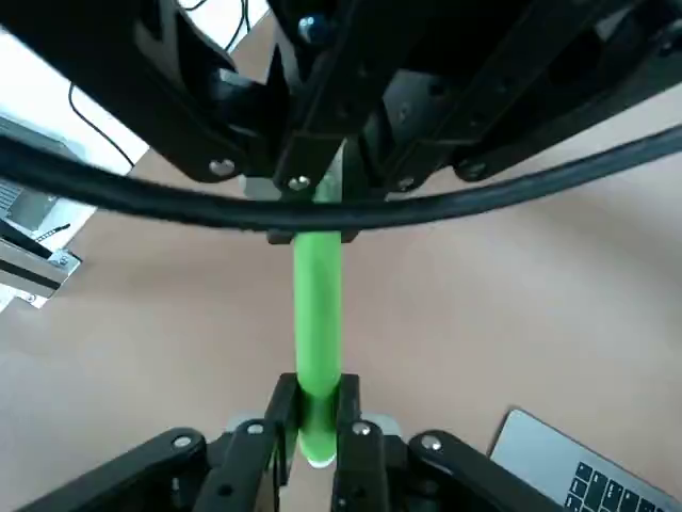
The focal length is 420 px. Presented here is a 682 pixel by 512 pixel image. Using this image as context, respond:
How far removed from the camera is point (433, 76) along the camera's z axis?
7.0cm

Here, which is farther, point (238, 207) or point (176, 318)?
point (176, 318)

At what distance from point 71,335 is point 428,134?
0.579m

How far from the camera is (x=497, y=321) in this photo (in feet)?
1.745

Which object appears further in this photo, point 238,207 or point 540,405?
point 540,405

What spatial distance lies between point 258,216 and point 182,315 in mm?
500

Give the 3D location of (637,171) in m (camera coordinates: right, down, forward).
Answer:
(0.435, -0.134, 0.605)

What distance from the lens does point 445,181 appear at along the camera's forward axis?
0.592m

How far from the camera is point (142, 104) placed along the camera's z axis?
7.2 centimetres

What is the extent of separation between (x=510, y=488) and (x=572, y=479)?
0.494m

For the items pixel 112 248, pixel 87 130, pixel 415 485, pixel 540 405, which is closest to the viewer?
pixel 415 485

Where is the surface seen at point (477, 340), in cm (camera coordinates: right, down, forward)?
(17.1, 10.0, 52.4)

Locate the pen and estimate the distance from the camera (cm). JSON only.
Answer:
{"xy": [317, 320], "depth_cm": 12.9}

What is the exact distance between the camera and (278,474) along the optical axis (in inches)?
4.48

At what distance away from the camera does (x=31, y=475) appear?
0.470m

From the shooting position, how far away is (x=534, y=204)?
1.918ft

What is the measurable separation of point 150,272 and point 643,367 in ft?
2.113

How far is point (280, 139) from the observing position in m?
0.083
